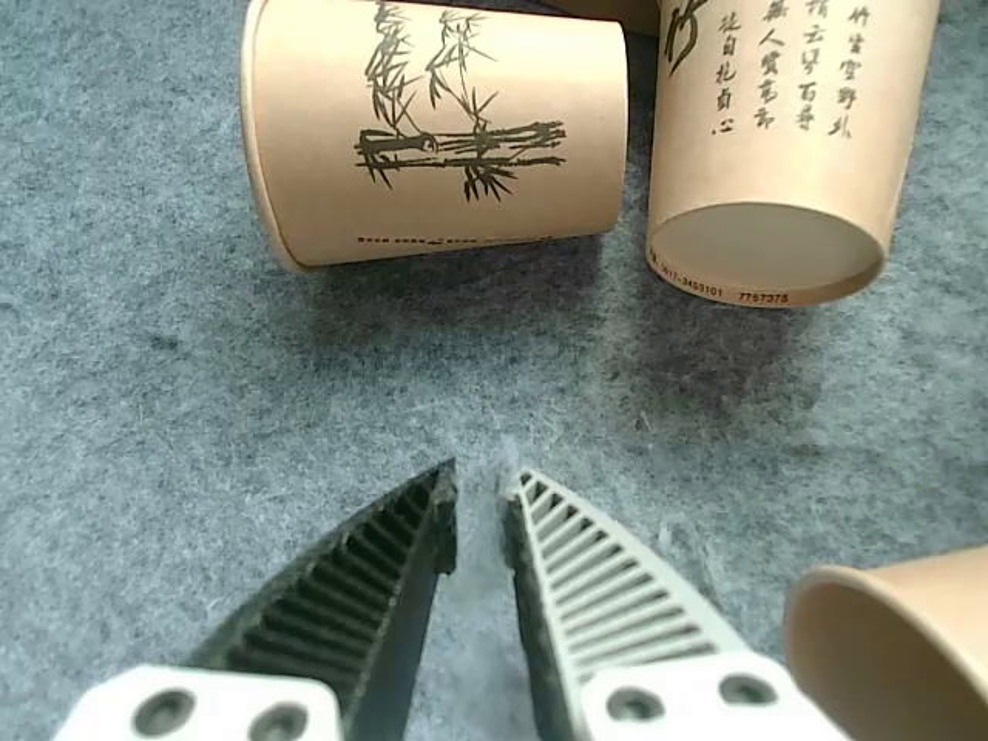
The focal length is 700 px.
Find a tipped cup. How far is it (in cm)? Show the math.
Location: (439, 133)
Edges: (244, 135), (627, 135)
Size in pixels = 627 - 244 = 383 px
Actual size ~ 8.7 cm
Distance = focal length * actual size / size in pixels = 700 * 8.7 / 383 = 15.9 cm
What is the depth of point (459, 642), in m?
0.168
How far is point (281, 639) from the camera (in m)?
0.089
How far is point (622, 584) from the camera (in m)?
0.101
